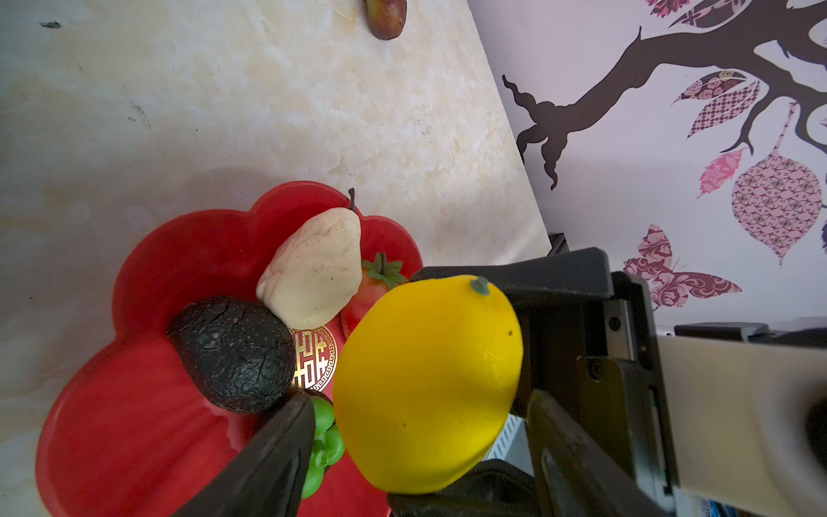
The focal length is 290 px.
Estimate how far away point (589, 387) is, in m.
0.12
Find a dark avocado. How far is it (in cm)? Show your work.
Location: (231, 340)
Opposite edges: (209, 298), (268, 406)
Span in the image = sqrt((268 - 209)^2 + (406 - 298)^2) = 123 px
Actual span: about 7.2 cm
Distance from the camera = focal length * actual span / span in the image = 290 * 7.2 / 123 = 17.0 cm
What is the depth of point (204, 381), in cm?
16.3
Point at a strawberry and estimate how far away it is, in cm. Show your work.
Location: (380, 273)
Opposite edges: (341, 312), (395, 261)
Span in the image = sqrt((395 - 341)^2 + (312 - 261)^2) = 74 px
Actual span: about 6.4 cm
Distance from the camera = focal length * actual span / span in the image = 290 * 6.4 / 74 = 25.1 cm
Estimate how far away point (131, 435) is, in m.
0.15
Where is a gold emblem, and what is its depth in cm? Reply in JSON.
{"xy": [317, 352], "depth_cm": 25.3}
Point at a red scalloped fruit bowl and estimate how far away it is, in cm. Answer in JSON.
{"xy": [136, 444], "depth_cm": 15.4}
